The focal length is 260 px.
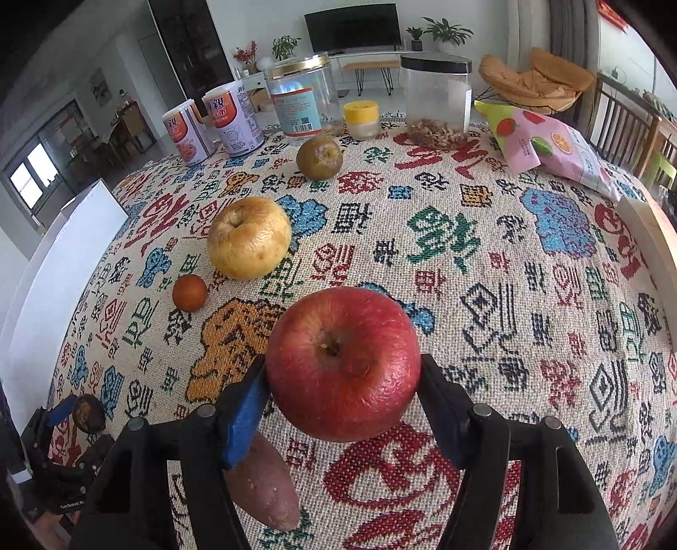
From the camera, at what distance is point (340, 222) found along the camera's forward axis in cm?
22.3

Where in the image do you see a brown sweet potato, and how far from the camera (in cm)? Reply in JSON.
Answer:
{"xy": [265, 487], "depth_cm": 9.4}

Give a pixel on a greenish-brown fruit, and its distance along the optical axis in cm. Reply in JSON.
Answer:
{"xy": [320, 158], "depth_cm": 23.5}

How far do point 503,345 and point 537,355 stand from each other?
1.05 inches

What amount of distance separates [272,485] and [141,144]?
479.4cm

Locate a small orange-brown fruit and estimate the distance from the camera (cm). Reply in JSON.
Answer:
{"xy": [189, 293], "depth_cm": 18.2}

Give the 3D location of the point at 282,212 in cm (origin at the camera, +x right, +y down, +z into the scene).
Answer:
(-4.5, -6.0, 18.8)

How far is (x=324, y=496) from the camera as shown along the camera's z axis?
0.374ft

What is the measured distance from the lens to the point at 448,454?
0.219 feet

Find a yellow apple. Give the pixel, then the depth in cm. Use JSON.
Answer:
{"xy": [249, 238], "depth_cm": 16.6}

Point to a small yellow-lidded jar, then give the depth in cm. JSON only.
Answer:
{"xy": [361, 119], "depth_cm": 28.0}

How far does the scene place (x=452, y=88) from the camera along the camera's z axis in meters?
0.204

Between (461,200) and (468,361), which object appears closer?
(468,361)

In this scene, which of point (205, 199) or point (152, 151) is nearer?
point (205, 199)

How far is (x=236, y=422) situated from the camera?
6.8 cm

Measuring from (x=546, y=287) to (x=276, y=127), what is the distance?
46.2 centimetres

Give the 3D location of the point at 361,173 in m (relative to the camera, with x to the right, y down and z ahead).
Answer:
(0.021, -0.127, 0.260)

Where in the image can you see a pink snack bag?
(550, 146)

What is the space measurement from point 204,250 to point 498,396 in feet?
0.910

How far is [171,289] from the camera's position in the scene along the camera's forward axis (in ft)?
0.724

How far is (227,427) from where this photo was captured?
0.065 meters

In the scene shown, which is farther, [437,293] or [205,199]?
[205,199]

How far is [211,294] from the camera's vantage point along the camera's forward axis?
206 millimetres
